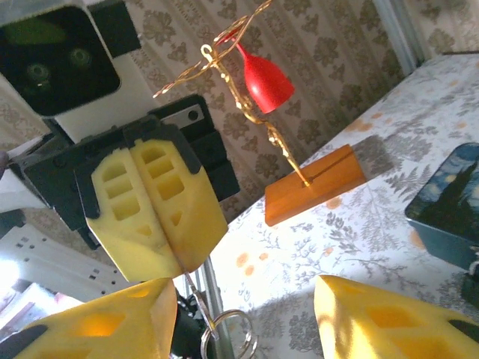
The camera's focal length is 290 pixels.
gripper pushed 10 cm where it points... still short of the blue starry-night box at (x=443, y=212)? Yes
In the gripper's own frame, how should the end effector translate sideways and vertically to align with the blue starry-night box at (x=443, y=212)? Right by 217 mm, down by 92 mm
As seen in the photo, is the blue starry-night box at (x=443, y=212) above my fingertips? Yes
